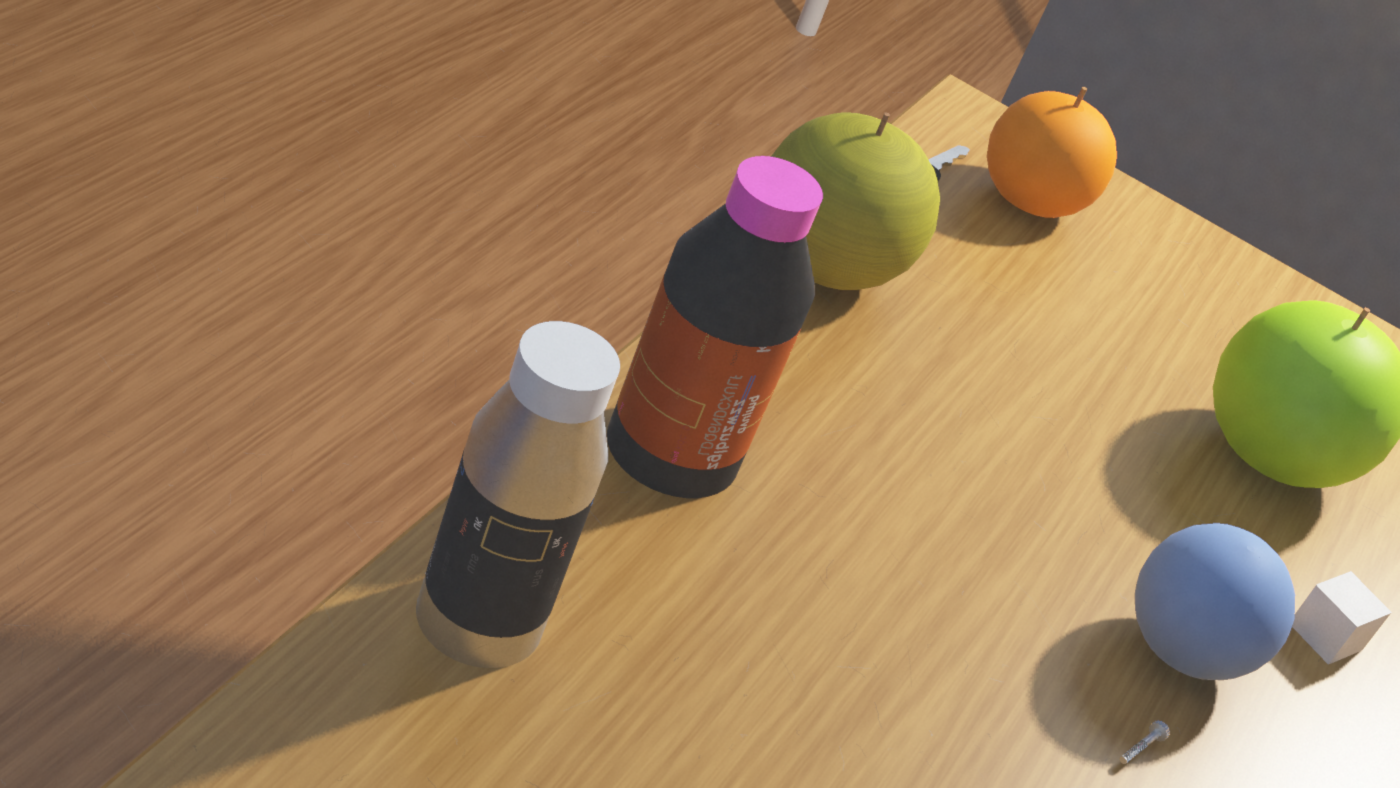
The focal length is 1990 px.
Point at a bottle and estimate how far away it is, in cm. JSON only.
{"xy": [520, 499], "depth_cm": 58.5}
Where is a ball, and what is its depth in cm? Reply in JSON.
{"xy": [1214, 602], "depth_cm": 69.6}
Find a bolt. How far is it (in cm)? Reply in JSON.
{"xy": [1155, 733], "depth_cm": 69.7}
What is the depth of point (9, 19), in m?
2.086
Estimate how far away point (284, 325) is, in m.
1.859
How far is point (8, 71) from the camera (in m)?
2.019
